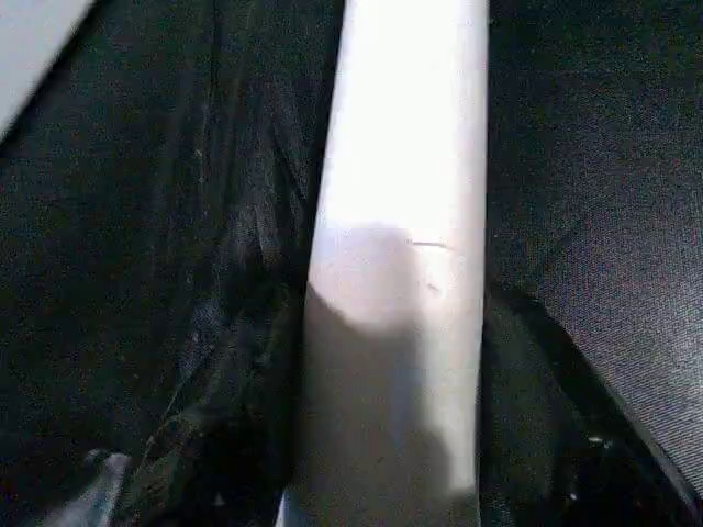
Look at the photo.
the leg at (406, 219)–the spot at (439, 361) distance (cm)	3
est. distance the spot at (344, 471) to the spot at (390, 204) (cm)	5
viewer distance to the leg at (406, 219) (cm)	9
